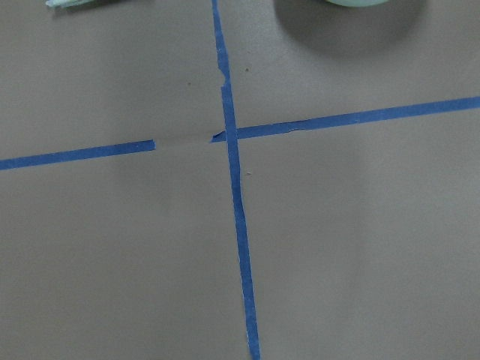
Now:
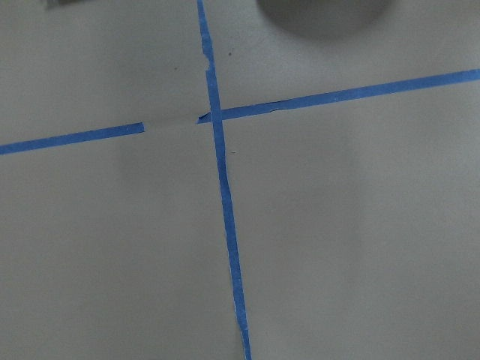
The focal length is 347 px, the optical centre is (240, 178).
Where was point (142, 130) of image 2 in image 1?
[153, 148]
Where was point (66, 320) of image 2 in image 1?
[68, 346]
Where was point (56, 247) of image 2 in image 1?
[59, 269]
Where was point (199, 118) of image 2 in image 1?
[214, 136]
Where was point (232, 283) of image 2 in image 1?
[244, 312]
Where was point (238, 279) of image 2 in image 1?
[251, 308]
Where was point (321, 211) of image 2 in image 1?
[340, 238]
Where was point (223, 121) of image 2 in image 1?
[239, 141]
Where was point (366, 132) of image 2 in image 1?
[389, 156]
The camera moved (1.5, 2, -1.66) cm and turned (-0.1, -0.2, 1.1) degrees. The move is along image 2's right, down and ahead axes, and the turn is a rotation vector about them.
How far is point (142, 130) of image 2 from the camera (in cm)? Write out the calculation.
In image 1: (153, 148)
Lens distortion: small
Corrected for the turn = (153, 148) rotated by (0.1, 0.2, -1.1) degrees = (154, 149)
Parallax in y = 149 − 130 = 19 px
Pixels from centre = 149 − 178 = -29 px
Depth = (focal length × move down − pixels from centre × move ahead) ÷ parallax = (347 × 2 − (-29) × (-1.66)) ÷ 19 = (694 − 48.14) ÷ 19 = 645.86 ÷ 19 = 34.0 cm
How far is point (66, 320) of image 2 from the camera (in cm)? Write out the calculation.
In image 1: (68, 346)
Lens distortion: small
Corrected for the turn = (68, 346) rotated by (0.1, 0.2, -1.1) degrees = (73, 348)
Parallax in y = 348 − 320 = 28 px
Pixels from centre = 348 − 178 = 170 px
Depth = (focal length × move down − pixels from centre × move ahead) ÷ parallax = (347 × 2 − 170 × (-1.66)) ÷ 28 = (694 − (-282.2)) ÷ 28 = 976.2 ÷ 28 = 34.9 cm
